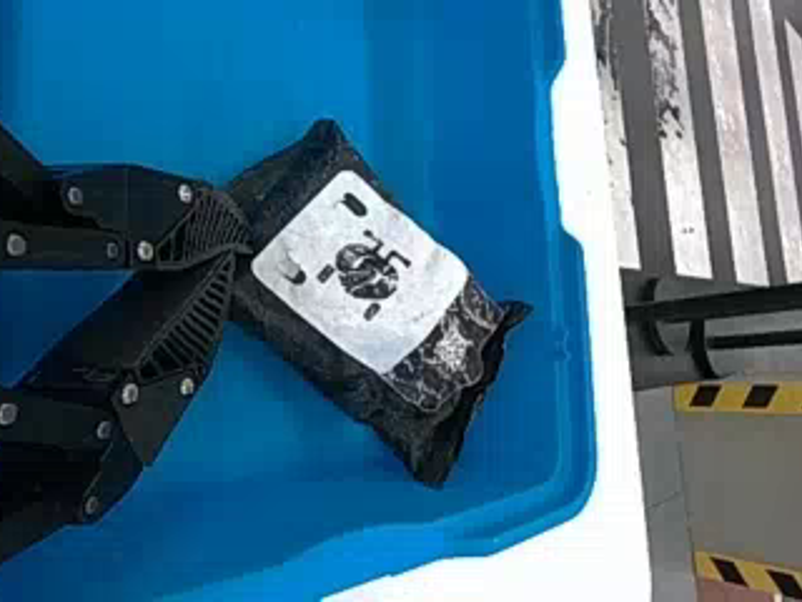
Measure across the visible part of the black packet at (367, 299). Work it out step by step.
Actual size ≈ 13.0 cm
Edge pixels: (238, 177), (478, 404)
Size in pixels = √((478 - 238)² + (404 - 177)²) = 330 px
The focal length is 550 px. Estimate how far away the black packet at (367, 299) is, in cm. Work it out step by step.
Distance from the camera = focal length · actual size / size in pixels = 550 · 13.0 / 330 = 21.7 cm
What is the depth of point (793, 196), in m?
3.815
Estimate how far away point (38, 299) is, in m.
0.166
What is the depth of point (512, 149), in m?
0.261
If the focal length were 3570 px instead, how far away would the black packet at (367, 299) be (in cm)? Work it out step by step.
Distance from the camera = focal length · actual size / size in pixels = 3570 · 13.0 / 330 = 140.6 cm
